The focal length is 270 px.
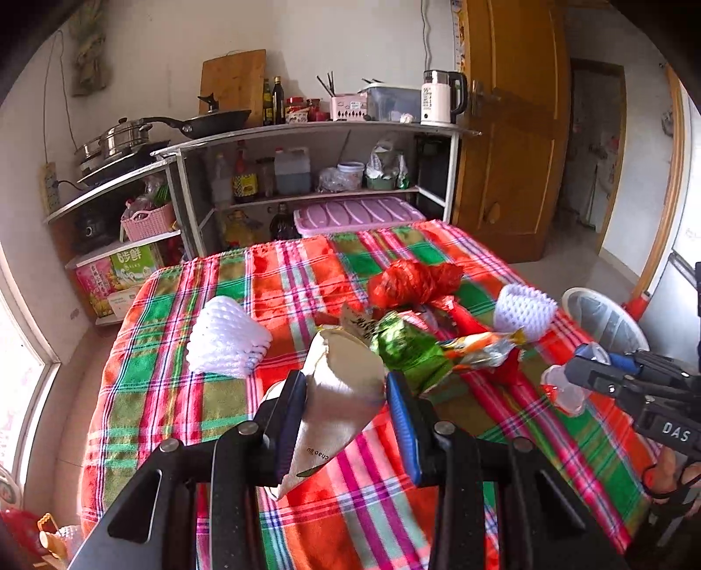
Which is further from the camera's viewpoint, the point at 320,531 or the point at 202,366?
the point at 202,366

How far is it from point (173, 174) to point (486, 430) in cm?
101.7

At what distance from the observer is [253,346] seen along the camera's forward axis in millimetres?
218

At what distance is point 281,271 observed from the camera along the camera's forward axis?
36.9cm

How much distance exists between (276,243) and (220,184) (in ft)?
2.681

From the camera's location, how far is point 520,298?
23.4 centimetres

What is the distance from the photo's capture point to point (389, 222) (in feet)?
3.384

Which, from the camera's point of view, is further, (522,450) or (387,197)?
(387,197)

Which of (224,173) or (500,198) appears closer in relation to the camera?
(224,173)

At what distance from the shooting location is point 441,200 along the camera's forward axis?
3.449ft

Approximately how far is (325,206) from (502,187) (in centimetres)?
90.2

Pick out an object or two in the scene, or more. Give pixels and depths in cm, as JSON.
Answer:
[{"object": "cream paper bag", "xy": [338, 395], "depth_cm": 10.9}, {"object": "plaid table", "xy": [167, 395], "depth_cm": 20.6}]

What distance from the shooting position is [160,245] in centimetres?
91.9

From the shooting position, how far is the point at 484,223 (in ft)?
4.001

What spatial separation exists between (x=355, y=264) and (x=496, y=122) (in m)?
1.154

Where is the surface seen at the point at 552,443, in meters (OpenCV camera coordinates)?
(0.176, 0.118, 0.159)

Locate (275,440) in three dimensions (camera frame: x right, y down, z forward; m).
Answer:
(-0.022, 0.041, 0.073)

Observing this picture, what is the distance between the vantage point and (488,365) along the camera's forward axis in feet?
0.561
